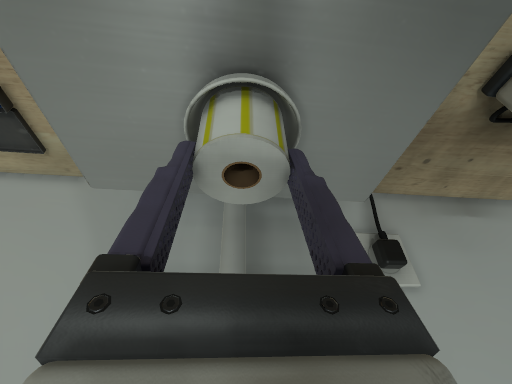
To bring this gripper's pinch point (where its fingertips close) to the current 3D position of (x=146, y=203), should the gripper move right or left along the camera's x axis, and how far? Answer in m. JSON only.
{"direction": "left", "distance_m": 0.035}

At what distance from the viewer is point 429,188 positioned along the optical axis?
450 mm

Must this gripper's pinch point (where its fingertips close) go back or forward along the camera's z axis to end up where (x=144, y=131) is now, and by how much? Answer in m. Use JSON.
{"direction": "forward", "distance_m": 0.042}

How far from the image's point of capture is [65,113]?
0.634ft

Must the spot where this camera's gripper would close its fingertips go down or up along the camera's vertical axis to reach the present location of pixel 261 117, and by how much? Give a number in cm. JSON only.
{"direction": "up", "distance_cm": 1.9}

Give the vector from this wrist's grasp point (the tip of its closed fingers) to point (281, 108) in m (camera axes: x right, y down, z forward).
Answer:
(0.029, -0.038, 0.015)

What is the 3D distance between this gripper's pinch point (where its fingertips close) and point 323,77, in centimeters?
8.3

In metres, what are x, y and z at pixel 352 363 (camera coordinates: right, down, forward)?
(0.019, 0.034, 0.048)

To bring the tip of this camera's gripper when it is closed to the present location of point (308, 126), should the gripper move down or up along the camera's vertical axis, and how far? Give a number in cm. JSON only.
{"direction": "up", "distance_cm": 3.2}

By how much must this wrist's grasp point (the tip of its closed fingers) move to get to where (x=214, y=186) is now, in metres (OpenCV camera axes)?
(-0.017, 0.021, -0.008)

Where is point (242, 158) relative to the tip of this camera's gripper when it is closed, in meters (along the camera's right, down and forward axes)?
(0.002, 0.005, -0.027)

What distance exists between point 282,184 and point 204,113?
2.74 inches

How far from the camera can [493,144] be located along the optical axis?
0.369 m

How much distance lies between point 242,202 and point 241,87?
0.077 metres

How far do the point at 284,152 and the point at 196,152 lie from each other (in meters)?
0.050

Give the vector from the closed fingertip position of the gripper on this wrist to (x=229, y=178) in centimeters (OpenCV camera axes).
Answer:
(-0.8, 1.6, -0.7)

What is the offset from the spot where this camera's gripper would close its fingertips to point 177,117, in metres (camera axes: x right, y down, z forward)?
(-0.054, -0.036, 0.032)

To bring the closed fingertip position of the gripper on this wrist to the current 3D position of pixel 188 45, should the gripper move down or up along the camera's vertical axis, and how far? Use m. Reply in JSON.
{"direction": "up", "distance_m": 0.070}

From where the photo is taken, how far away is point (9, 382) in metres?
0.243

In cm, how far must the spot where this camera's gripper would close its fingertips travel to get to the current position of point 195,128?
4.7
